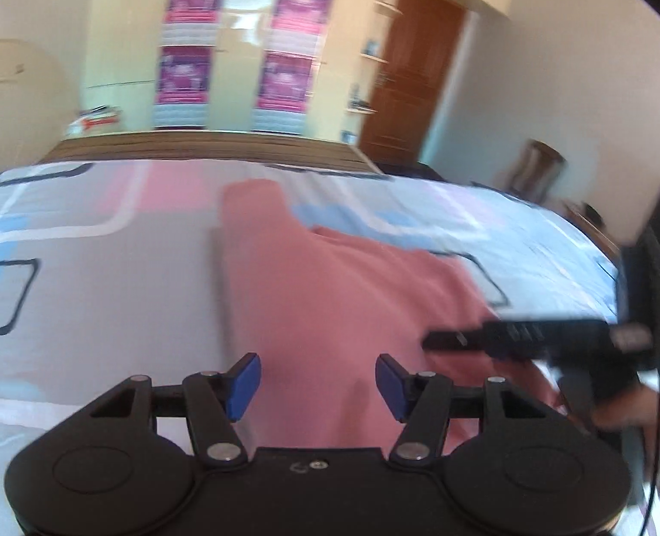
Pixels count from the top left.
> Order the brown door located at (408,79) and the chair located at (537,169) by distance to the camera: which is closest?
chair
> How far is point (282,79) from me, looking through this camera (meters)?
2.105
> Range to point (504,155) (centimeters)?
248.5
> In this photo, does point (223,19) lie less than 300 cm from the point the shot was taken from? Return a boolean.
True
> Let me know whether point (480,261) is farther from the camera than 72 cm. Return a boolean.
False
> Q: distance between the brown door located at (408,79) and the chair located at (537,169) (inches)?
62.3
